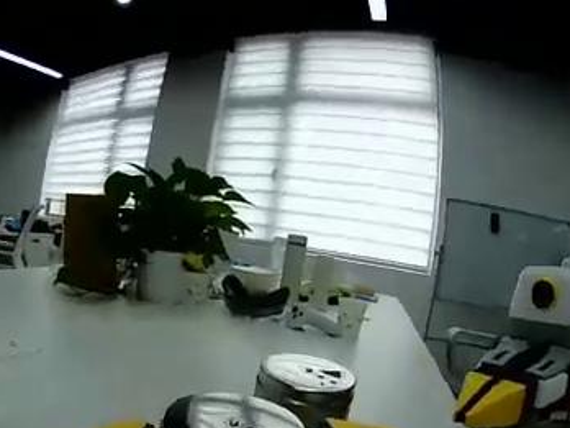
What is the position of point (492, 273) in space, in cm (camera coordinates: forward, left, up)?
(173.4, -122.1, -28.4)

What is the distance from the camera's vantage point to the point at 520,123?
2007mm

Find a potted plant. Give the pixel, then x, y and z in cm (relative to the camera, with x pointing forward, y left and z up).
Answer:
(174, 212), at (81.0, 26.7, 0.8)

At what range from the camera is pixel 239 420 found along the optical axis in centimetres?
10.4

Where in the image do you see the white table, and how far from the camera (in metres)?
(82, 358), 0.366 metres

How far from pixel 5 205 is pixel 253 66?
3.749m

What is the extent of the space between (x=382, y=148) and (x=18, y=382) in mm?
2376

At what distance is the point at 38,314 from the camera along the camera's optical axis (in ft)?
1.610

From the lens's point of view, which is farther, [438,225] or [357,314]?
[438,225]

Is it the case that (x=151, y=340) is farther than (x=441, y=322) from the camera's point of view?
No

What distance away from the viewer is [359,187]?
233.9 centimetres

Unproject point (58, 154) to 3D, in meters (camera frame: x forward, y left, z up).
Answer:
(3.376, 2.594, 0.803)

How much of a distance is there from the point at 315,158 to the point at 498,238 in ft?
4.434

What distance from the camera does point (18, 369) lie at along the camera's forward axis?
0.913 ft

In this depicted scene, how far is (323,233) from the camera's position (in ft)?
7.775

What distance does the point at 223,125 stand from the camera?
271.1 cm

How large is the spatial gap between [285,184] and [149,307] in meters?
1.849

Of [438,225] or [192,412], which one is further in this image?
[438,225]

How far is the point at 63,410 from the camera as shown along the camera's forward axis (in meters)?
0.234
